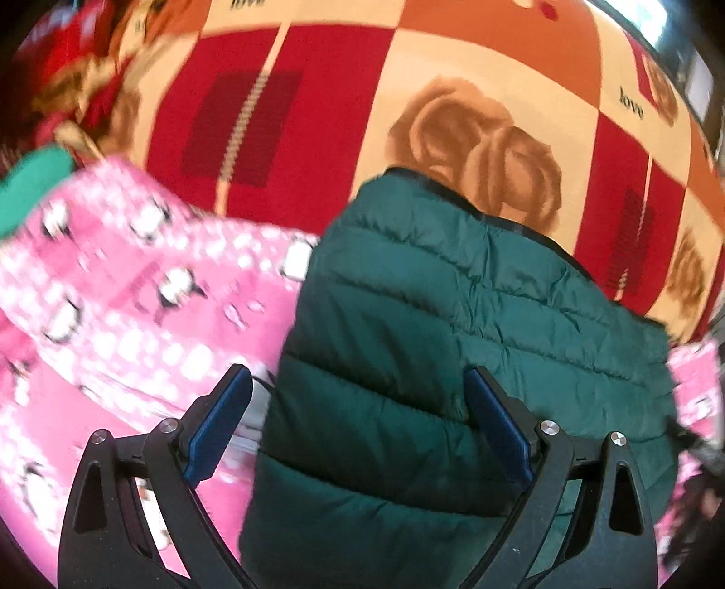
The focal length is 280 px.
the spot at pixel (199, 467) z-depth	6.2 centimetres
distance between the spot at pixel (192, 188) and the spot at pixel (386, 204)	23.4 centimetres
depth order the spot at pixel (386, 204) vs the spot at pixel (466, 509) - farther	The spot at pixel (386, 204)
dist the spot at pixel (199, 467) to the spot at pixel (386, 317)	9.3 centimetres
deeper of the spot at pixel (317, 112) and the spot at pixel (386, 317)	The spot at pixel (317, 112)
